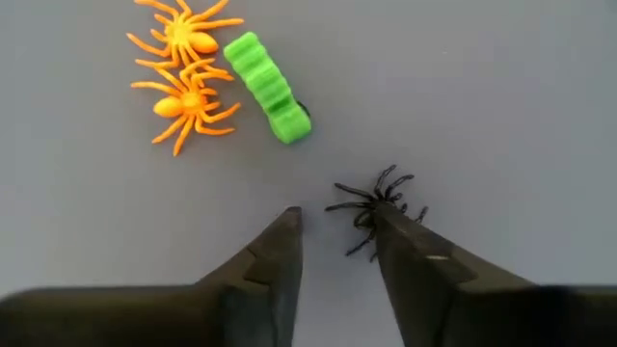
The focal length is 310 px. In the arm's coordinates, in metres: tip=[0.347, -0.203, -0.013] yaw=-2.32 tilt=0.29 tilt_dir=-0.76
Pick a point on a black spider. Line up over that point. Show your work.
Black spider: pixel (374, 204)
Going straight down, the gripper lands at: (337, 224)
Gap right in the picture ≈ 0.012 m
Gap up in the picture ≈ 0.007 m
Picture right, in the arm's axes = (cos(yaw), sin(yaw)) = (cos(-2.32), sin(-2.32)) = (-0.681, -0.732)
Picture up, in the arm's axes = (-sin(yaw), cos(yaw)) = (0.732, -0.681)
Move = gap right · picture right + gap up · picture up = 0.012 · (-0.681, -0.732) + 0.007 · (0.732, -0.681) = (-0.003, -0.014) m
Goal = tip + move = (0.347, -0.203) + (-0.003, -0.014) = (0.344, -0.217) m
Length of the move = √((-0.003)² + (-0.014)²) = 0.014 m
Lined up already (within 0.02 m)? 0.014 < 0.02, so yes
